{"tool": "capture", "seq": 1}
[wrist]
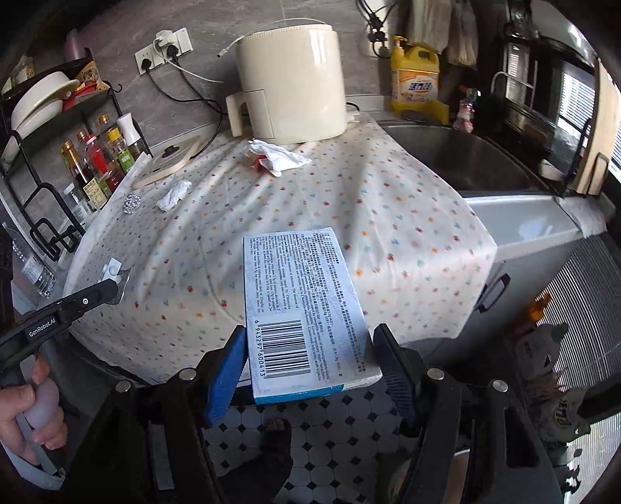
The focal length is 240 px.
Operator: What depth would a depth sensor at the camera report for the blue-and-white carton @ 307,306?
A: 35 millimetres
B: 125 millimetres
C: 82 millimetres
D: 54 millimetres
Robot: B: 125 millimetres
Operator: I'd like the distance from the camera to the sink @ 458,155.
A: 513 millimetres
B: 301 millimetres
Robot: A: 513 millimetres
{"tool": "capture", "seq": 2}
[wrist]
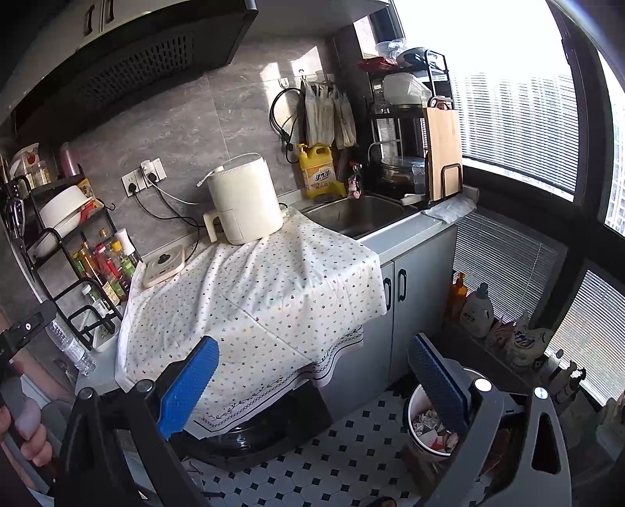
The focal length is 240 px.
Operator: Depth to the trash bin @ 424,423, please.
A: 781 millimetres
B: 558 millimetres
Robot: B: 558 millimetres
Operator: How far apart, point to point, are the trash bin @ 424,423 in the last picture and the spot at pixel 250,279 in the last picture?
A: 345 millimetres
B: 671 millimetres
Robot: B: 671 millimetres
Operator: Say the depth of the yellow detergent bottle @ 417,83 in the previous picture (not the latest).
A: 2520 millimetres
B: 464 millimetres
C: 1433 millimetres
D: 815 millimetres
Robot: B: 464 millimetres
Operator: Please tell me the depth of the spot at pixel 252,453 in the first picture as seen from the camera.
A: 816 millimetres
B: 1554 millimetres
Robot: A: 816 millimetres
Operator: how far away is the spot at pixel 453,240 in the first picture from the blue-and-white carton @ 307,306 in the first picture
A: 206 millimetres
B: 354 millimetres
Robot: A: 206 millimetres
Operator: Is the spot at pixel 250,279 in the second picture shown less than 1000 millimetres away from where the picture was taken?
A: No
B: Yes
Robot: B: Yes
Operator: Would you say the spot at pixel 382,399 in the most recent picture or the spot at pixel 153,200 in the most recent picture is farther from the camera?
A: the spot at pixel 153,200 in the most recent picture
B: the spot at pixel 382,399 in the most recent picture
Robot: B: the spot at pixel 382,399 in the most recent picture
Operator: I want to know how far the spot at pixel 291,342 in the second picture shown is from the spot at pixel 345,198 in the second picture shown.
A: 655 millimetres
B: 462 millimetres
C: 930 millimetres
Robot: A: 655 millimetres
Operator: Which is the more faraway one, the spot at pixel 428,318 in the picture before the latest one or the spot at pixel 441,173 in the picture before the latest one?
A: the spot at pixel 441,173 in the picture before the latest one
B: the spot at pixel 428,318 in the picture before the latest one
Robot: A: the spot at pixel 441,173 in the picture before the latest one
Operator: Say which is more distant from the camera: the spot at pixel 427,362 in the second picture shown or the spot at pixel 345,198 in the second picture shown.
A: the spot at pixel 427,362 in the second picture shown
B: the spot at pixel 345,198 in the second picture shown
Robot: B: the spot at pixel 345,198 in the second picture shown
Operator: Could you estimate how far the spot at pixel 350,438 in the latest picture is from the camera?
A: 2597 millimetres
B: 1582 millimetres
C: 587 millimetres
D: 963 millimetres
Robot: D: 963 millimetres
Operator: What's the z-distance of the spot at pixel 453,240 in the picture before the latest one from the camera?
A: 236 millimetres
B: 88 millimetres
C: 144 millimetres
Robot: A: 236 millimetres
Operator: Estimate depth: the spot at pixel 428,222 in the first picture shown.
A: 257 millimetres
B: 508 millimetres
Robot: A: 257 millimetres
